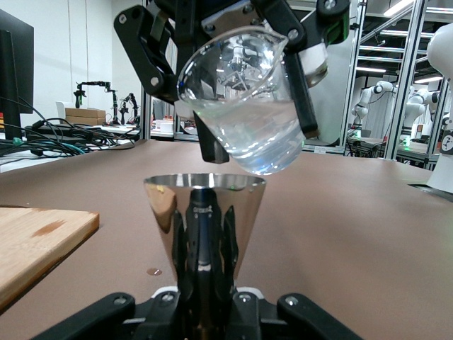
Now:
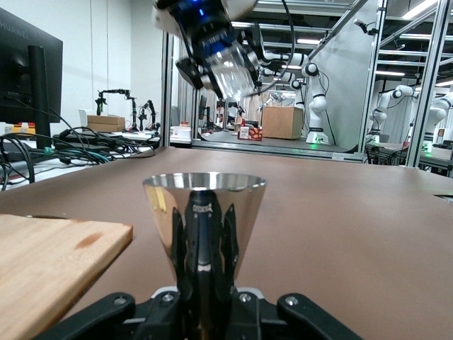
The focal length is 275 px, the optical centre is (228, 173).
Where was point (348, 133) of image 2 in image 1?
[330, 127]
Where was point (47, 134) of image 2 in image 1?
[16, 125]
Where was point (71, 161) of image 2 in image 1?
[43, 153]
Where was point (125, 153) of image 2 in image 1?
[103, 145]
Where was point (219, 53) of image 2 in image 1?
moved
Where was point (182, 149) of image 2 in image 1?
[163, 142]
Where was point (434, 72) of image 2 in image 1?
[410, 69]
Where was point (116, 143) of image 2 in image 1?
[93, 135]
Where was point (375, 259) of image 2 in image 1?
[346, 244]
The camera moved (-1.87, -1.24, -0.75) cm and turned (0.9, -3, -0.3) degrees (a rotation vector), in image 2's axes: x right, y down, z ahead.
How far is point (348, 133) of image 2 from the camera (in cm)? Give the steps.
Same point in image 1: (330, 127)
Lens distortion: small
Without the rotation = (330, 127) rotated by (-0.9, 3, 0.3) degrees = (347, 131)
Disparity in y = 131 - 133 = -2 px, too small to triangulate
Depth by eye ~ 213.5 cm
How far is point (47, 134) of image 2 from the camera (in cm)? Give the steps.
Same point in image 1: (16, 125)
Lens distortion: small
Without the rotation = (16, 125) rotated by (-0.9, 3, 0.3) degrees = (39, 130)
Disparity in x = 39 - 47 = -8 px, too small to triangulate
Depth by eye ~ 84.9 cm
